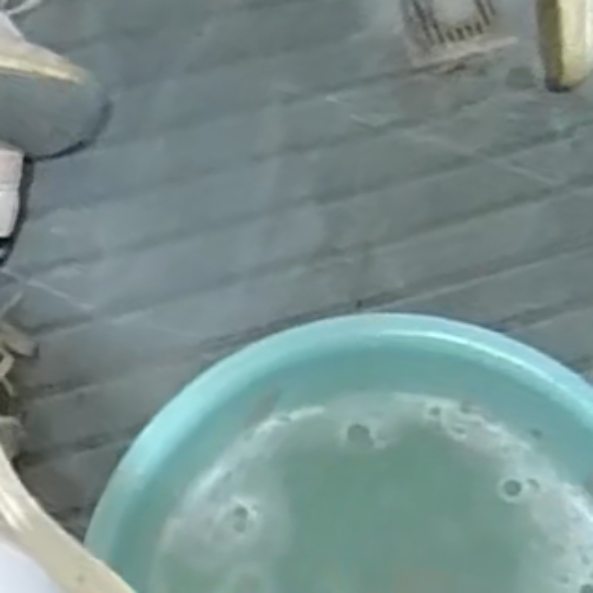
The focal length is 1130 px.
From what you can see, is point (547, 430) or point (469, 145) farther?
point (469, 145)

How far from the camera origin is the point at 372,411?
0.754 meters

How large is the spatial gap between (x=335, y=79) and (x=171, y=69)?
0.451 feet

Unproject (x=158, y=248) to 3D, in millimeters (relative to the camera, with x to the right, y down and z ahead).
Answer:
(-111, -39, 910)

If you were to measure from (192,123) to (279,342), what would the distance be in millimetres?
293

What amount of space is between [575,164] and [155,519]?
45.0 centimetres

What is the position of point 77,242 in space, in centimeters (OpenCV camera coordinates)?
(-17.6, -4.3, 90.4)

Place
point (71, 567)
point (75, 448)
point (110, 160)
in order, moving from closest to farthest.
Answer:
point (71, 567), point (75, 448), point (110, 160)

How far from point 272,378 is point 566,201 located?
1.044 ft

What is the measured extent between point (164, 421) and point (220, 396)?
1.50 inches

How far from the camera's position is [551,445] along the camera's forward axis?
75.2 cm

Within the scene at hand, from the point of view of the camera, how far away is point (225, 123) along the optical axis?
0.941 meters

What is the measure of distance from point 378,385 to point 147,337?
0.203 metres

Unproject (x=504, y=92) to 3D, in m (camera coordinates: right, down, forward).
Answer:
(0.170, -0.167, 0.924)

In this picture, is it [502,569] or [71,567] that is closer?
[71,567]

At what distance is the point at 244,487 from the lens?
73.8 cm

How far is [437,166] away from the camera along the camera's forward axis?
903mm

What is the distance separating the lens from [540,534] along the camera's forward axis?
0.735m

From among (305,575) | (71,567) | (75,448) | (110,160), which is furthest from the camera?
(110,160)

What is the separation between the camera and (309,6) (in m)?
0.978

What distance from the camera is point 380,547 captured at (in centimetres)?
73.8

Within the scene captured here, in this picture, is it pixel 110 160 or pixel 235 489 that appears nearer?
pixel 235 489

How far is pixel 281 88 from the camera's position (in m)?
0.948
